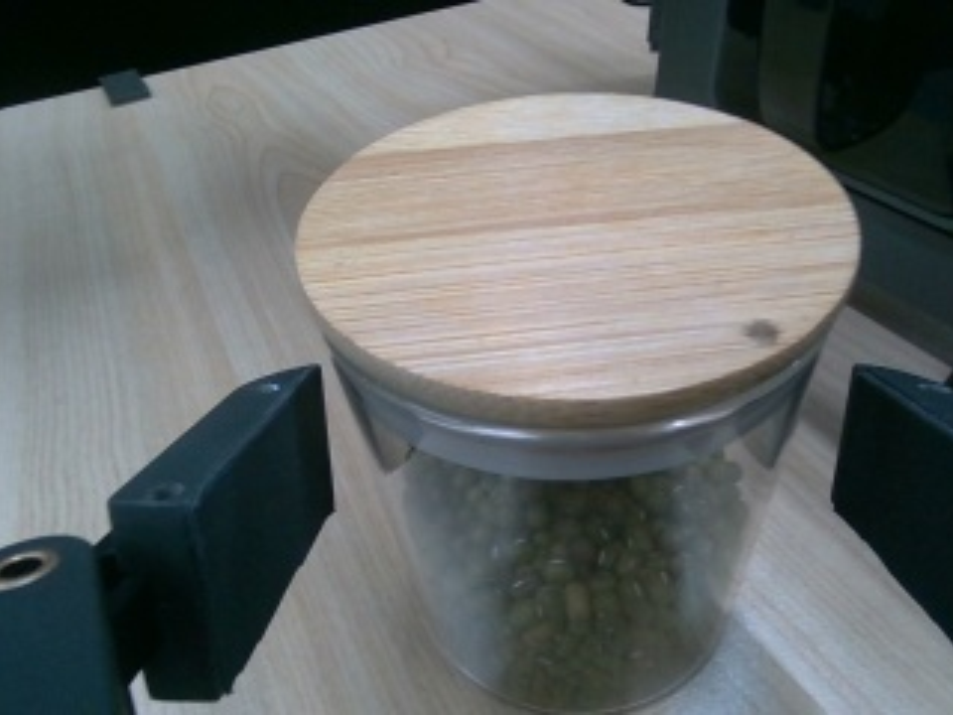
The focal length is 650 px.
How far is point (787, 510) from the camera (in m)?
0.18
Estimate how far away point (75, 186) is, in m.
0.32
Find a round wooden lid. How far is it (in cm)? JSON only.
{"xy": [579, 251], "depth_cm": 9.1}
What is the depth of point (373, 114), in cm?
36.5
